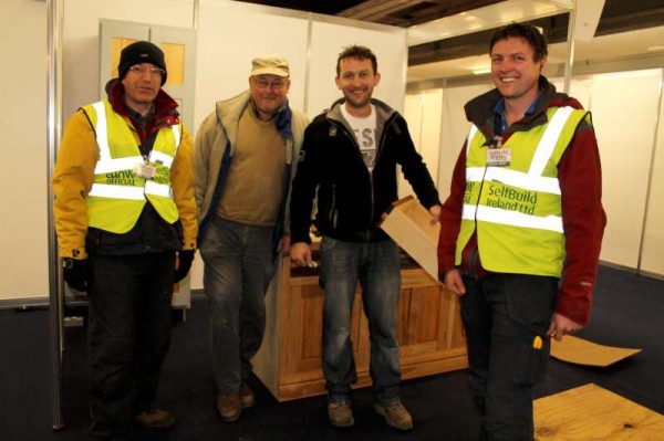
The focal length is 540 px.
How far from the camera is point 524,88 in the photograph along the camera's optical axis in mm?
1740

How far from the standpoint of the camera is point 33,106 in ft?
13.1

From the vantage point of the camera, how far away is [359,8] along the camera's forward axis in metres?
5.68

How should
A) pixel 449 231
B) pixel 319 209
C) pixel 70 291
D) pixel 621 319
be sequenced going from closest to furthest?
pixel 449 231 → pixel 319 209 → pixel 70 291 → pixel 621 319

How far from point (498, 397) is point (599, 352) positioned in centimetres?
241

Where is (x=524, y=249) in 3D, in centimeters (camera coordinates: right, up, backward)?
(59, -9, -168)

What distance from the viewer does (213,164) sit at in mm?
2539

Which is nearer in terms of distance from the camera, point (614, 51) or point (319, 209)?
point (319, 209)

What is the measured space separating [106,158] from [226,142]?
0.56m

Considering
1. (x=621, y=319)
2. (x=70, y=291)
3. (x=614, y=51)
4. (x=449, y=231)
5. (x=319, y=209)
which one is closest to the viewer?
(x=449, y=231)

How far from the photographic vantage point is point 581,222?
159 centimetres

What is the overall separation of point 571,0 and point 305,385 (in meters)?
2.73

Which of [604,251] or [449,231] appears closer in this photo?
[449,231]

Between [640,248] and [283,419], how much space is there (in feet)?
17.1

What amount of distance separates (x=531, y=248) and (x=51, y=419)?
230 centimetres

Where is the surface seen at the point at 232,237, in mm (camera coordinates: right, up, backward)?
(-471, -79, -2586)

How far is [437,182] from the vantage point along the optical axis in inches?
290

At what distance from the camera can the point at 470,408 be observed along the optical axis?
2881 mm

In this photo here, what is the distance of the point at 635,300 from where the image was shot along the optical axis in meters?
5.27

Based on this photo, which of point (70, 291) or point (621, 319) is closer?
point (70, 291)

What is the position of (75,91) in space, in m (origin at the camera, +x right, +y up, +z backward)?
(-1.79, 0.91, -3.81)

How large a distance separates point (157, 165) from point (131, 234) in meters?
0.31

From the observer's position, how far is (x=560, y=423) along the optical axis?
2172mm
